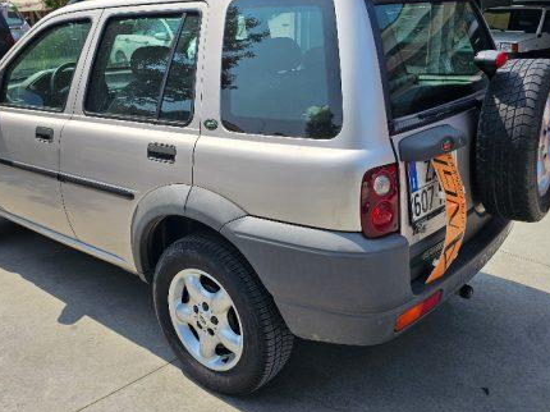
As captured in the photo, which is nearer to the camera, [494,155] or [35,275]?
[494,155]

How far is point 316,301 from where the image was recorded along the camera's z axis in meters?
2.32

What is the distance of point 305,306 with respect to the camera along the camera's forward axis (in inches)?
92.6

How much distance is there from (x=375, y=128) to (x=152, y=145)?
110 centimetres

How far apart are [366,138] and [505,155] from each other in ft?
2.51

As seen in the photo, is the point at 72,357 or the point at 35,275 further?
the point at 35,275

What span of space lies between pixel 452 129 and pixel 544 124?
0.63m

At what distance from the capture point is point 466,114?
275 centimetres

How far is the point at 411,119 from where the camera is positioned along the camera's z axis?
2395mm

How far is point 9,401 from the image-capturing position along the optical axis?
2.76m

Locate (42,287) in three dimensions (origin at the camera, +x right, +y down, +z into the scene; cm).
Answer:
(-155, 54, 387)

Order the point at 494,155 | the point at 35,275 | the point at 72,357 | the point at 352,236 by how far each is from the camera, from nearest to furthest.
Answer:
the point at 352,236 < the point at 494,155 < the point at 72,357 < the point at 35,275

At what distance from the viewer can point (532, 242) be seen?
4432 mm

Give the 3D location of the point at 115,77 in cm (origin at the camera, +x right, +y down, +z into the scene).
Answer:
(-84, -68, 304)

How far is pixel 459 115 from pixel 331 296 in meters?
1.06

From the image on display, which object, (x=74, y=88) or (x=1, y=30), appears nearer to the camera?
(x=74, y=88)

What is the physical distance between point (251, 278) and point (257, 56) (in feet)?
3.07

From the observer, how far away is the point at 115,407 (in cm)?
273

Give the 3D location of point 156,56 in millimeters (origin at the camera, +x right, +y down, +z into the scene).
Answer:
(-587, -739, 2845)

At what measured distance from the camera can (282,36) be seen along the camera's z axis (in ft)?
8.05

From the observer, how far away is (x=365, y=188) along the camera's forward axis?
2.16 meters

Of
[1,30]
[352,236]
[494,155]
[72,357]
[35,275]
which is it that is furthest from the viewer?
[1,30]

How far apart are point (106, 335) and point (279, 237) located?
1.51 meters
